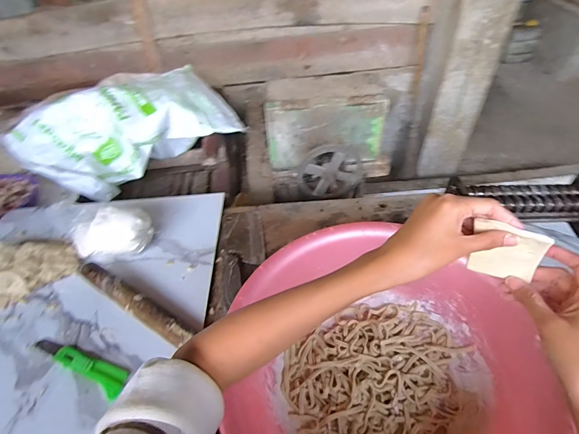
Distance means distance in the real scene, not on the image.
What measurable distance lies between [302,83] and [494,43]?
1003 millimetres

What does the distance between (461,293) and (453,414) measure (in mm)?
168

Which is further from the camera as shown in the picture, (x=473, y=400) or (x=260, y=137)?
(x=260, y=137)

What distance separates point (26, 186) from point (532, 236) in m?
1.32

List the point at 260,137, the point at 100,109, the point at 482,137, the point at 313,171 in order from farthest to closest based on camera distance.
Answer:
the point at 482,137 → the point at 260,137 → the point at 100,109 → the point at 313,171

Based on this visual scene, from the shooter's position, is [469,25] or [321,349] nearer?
[321,349]

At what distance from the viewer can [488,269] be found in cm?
32.9

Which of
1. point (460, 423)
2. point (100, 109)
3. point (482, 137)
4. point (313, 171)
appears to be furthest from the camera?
point (482, 137)

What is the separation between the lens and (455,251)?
0.974 ft

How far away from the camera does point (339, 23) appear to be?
5.232ft

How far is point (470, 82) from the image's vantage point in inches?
63.16

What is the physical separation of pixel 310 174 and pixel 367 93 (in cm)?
27.4

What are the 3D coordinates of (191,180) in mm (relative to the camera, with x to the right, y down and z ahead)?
(-398, -147, 1469)

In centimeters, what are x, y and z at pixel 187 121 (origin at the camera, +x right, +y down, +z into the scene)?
(-34.4, -32.5, 123.3)

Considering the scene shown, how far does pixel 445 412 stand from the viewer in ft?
1.54

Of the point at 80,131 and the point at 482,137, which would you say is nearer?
the point at 80,131

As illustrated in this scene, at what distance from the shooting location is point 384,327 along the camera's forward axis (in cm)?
54.4

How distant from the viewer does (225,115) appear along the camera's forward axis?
4.293 ft

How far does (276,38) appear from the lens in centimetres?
161.5

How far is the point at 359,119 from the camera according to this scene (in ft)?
3.45

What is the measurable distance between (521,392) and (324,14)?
1.58 meters

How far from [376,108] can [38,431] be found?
1007mm

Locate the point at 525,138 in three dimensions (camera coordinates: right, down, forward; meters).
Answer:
(1.529, -0.508, 2.200)
